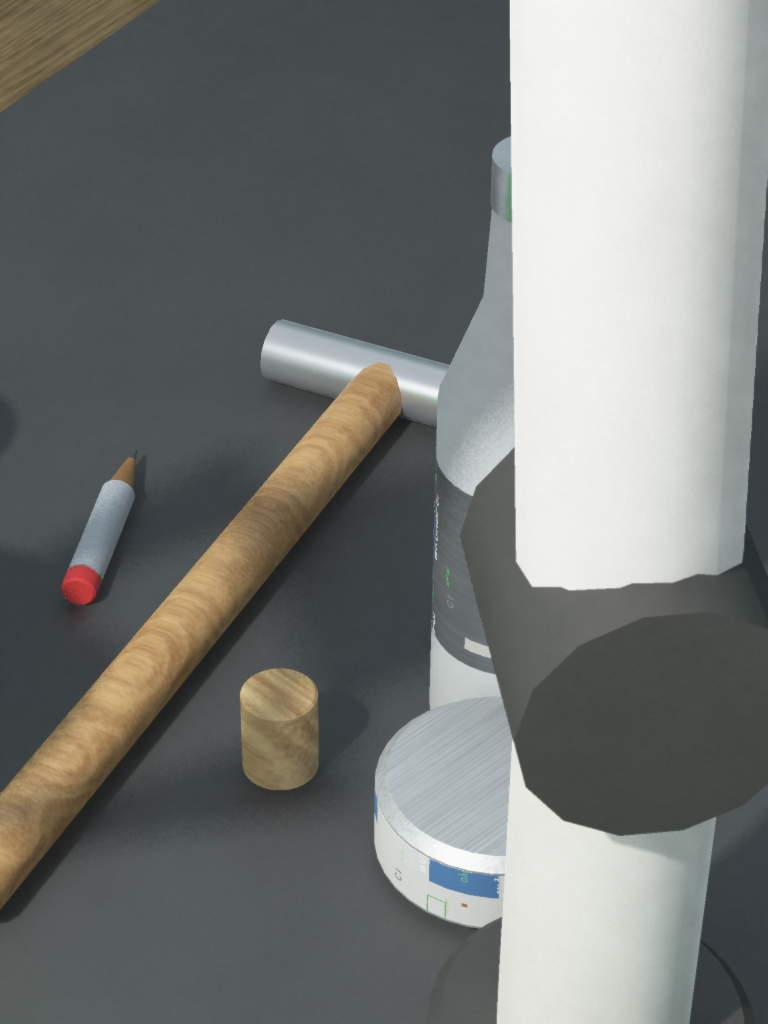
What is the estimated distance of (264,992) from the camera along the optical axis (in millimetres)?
789

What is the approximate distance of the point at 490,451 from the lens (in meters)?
0.79

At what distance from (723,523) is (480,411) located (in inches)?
8.16

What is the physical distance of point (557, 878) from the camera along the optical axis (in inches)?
26.27

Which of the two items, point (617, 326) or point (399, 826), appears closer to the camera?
point (617, 326)

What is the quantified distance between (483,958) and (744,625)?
20.6cm

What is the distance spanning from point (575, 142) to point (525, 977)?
27.8 centimetres

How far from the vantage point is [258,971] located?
0.80 m

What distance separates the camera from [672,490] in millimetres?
578

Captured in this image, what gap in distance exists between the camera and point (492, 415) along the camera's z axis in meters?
0.79

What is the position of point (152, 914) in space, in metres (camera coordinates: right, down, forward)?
(-0.078, 0.135, 0.816)

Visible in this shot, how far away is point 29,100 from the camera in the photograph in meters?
1.26

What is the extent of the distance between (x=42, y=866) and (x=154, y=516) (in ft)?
0.64

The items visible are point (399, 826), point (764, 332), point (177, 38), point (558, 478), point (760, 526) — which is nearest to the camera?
point (558, 478)

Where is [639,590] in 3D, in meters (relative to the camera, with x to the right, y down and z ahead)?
(0.062, 0.019, 0.593)

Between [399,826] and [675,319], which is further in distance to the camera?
[399,826]

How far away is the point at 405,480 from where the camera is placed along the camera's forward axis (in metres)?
1.01

